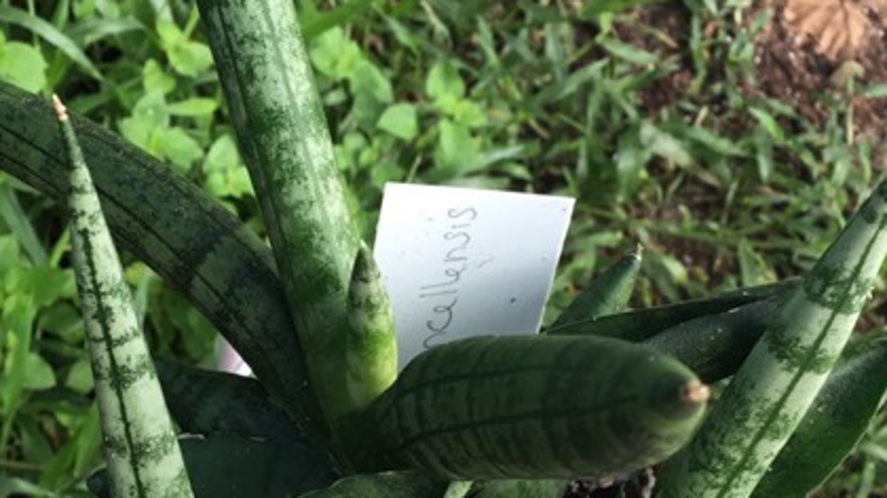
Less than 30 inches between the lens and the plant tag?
yes
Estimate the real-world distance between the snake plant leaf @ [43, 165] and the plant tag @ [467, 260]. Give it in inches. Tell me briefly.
That's roughly 3.4 inches.
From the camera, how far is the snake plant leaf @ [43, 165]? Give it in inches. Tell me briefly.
17.3 inches.
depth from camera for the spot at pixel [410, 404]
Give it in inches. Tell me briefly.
Maybe 16.6 inches.
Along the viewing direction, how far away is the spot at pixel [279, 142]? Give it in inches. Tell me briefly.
The depth is 17.4 inches.
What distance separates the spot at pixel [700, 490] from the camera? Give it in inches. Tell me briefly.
Roughly 16.7 inches from the viewpoint.
